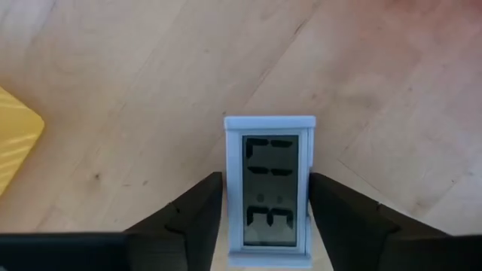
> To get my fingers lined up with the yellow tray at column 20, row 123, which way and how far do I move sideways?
Left by 10.5 cm
